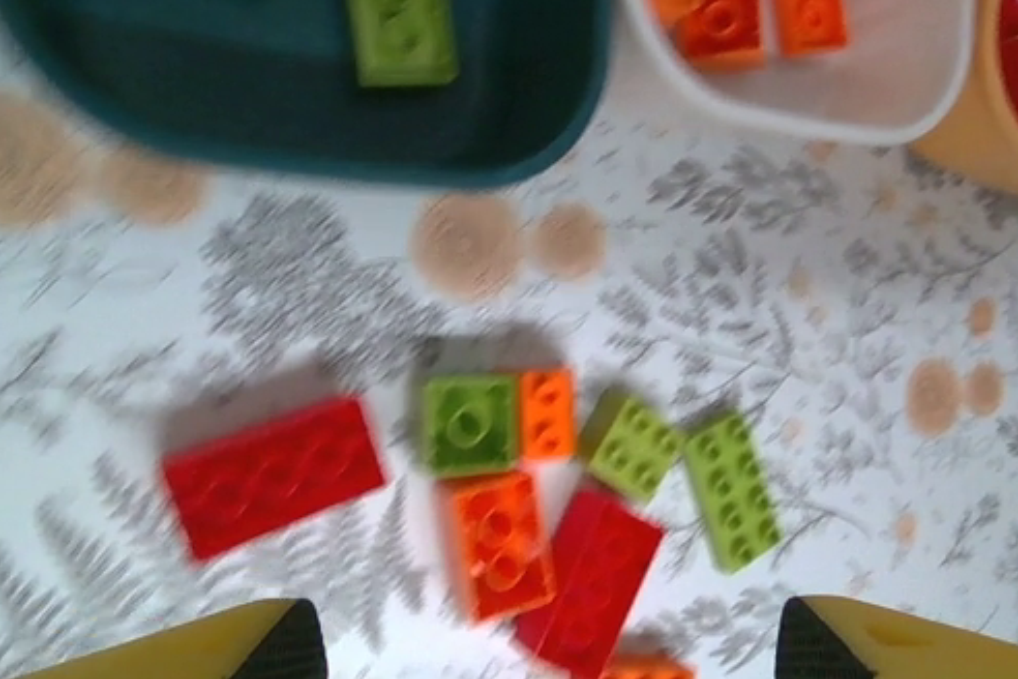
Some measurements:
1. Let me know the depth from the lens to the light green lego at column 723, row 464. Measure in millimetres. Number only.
336
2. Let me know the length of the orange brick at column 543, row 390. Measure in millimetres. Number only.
30
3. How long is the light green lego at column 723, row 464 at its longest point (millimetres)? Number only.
61
